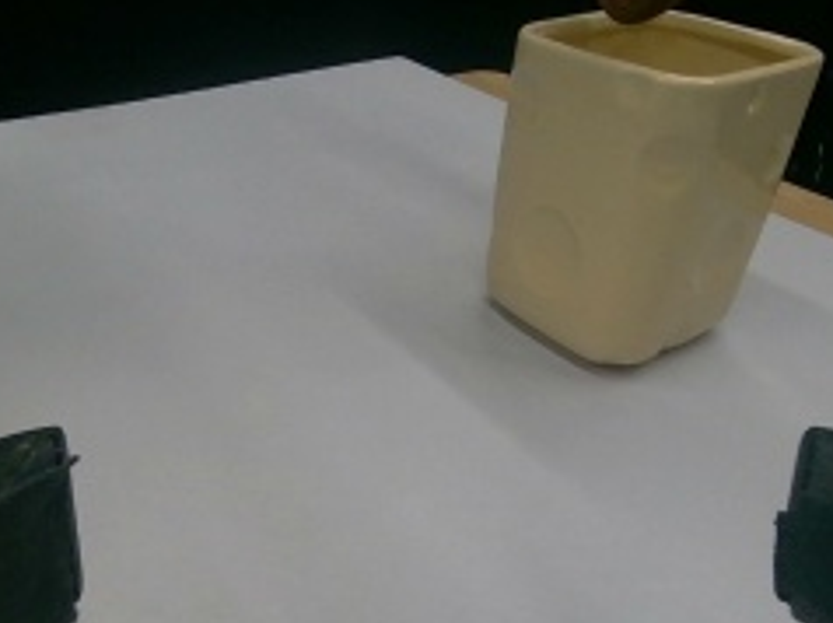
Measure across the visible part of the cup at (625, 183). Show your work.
Physical size ≈ 9.8 cm
Edges: (500, 152), (765, 218)
Size in pixels = √((765 - 500)² + (218 - 152)²) = 273 px
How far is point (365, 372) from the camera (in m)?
0.29
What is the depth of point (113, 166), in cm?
43.8
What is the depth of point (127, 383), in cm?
28.4
